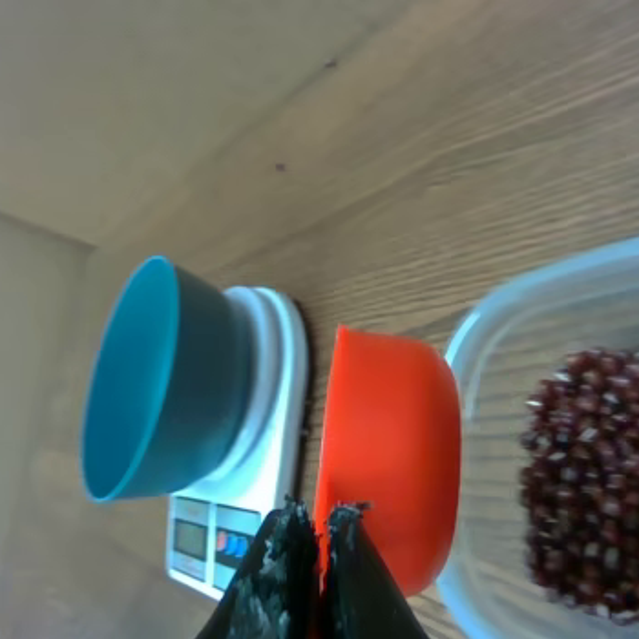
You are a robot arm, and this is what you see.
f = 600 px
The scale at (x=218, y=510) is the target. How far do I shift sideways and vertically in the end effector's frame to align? Left by 8.0 cm, down by 21.9 cm.
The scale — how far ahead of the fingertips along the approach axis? Roughly 25.1 cm.
